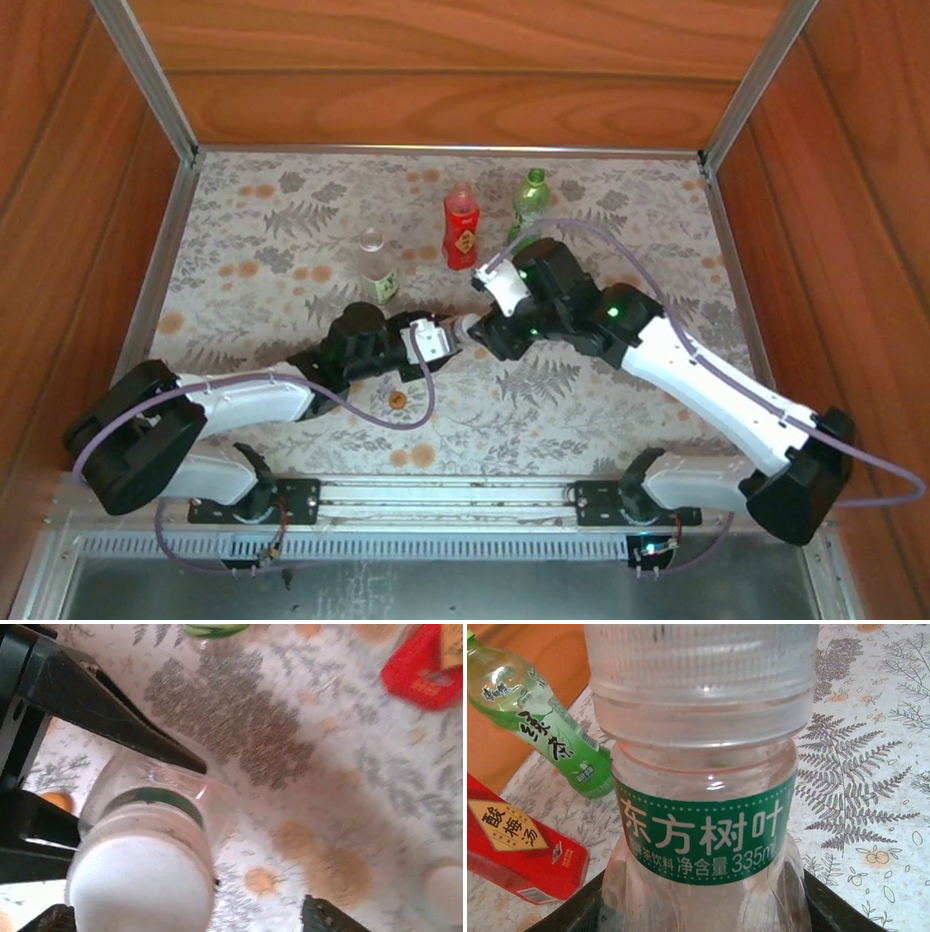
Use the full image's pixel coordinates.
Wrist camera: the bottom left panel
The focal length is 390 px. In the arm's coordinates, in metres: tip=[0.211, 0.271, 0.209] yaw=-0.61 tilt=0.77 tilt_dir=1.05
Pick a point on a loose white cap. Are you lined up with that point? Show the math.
Loose white cap: pixel (455, 891)
Going straight down, the gripper lands at: (190, 920)
Error right in the image: about 0.167 m
Error up in the image: about 0.011 m
Image right, in the arm's axes = (cos(yaw), sin(yaw)) = (cos(-0.61), sin(-0.61)) = (0.820, -0.573)
Image up, in the arm's axes = (-sin(yaw), cos(yaw)) = (0.573, 0.820)
Move = error right * image right + error up * image up = 0.167 * (0.820, -0.573) + 0.011 * (0.573, 0.820) = (0.143, -0.087) m
Target = tip + move = (0.211, 0.271) + (0.143, -0.087) = (0.354, 0.184) m
Length of the move = sqrt(0.143^2 + (-0.087)^2) = 0.167 m
Lined up (within 0.02 m)? 0.167 >= 0.02, so no
